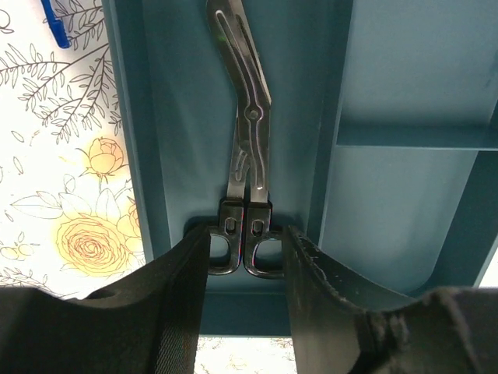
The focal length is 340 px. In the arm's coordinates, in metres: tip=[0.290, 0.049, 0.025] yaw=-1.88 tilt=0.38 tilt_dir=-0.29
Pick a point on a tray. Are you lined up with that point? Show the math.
Tray: at (422, 87)
Where the gripper would land: (246, 211)
Offset right in the image ≈ 0.074 m
Offset up in the image ≈ 0.058 m
Image right, in the arm's axes = (cos(yaw), sin(yaw)) = (cos(-1.88), sin(-1.88)) = (-0.304, -0.953)
Image up, in the arm's axes = (-sin(yaw), cos(yaw)) = (0.953, -0.304)
Move = offset right × image right + offset up × image up = 0.074 × (-0.304, -0.953) + 0.058 × (0.953, -0.304) = (0.033, -0.088) m
New position = tip + move = (0.290, 0.049) + (0.033, -0.088) = (0.323, -0.039) m
Length of the move = √(0.033² + (-0.088)²) = 0.094 m
Lined up (within 0.02 m)? 0.094 ≥ 0.02, so no
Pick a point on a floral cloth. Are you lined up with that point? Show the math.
Floral cloth: at (27, 220)
Where the gripper would land: (246, 211)
Offset right in the image ≈ -0.115 m
Offset up in the image ≈ -0.008 m
Image right, in the arm's axes = (cos(yaw), sin(yaw)) = (cos(-1.88), sin(-1.88)) = (-0.304, -0.953)
Image up, in the arm's axes = (-sin(yaw), cos(yaw)) = (0.953, -0.304)
Move = offset right × image right + offset up × image up = -0.115 × (-0.304, -0.953) + (-0.008) × (0.953, -0.304) = (0.027, 0.112) m
New position = tip + move = (0.290, 0.049) + (0.027, 0.112) = (0.317, 0.161) m
Length of the move = √(0.027² + 0.112²) = 0.115 m
Lined up (within 0.02 m)? 0.115 ≥ 0.02, so no
